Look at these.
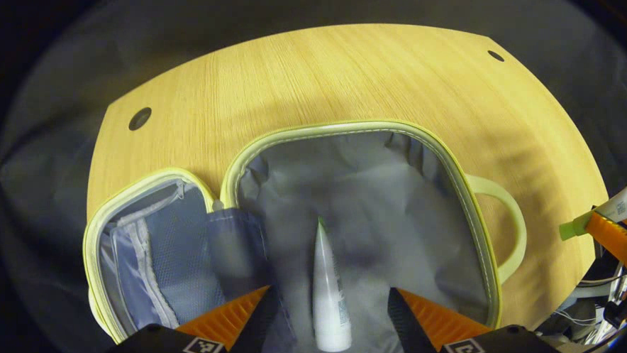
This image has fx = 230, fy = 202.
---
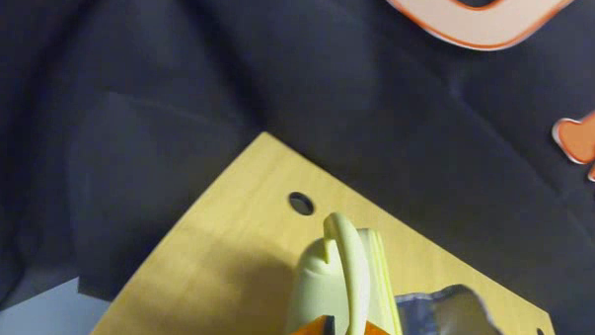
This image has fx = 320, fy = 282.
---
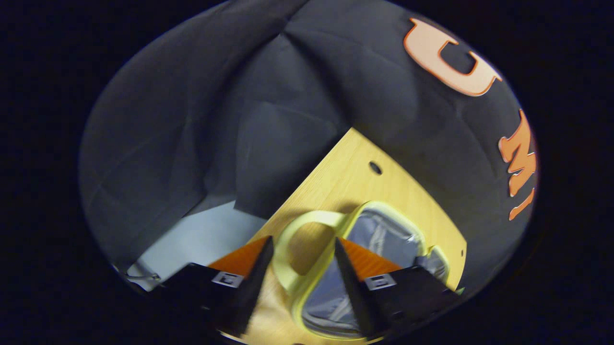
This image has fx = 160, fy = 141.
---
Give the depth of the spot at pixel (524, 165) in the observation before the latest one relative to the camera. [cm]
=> about 49.5 cm
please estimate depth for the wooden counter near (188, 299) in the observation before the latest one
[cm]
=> about 31.1 cm
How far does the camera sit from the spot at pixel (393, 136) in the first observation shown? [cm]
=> about 22.6 cm
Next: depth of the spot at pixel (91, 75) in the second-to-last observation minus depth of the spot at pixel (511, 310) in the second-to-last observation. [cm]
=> about -12.2 cm
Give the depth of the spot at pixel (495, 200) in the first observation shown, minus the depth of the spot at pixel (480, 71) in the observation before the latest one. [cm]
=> -18.5 cm
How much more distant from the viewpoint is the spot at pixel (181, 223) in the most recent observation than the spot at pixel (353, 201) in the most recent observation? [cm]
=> about 44.6 cm
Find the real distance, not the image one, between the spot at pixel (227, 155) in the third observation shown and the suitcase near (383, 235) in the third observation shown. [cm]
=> about 67.3 cm
